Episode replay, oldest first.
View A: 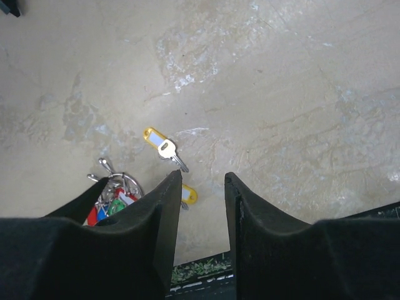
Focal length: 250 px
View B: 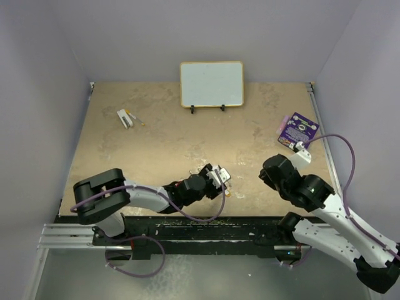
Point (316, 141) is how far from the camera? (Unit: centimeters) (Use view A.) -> Maybe 26.6 cm.
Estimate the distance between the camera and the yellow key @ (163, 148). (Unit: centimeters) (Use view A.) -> Around 34.4 cm.
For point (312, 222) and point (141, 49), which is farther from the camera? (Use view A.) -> I think point (141, 49).
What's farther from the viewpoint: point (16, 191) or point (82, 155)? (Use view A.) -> Point (16, 191), by depth.
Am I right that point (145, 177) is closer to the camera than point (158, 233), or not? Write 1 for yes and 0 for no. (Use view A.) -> 0
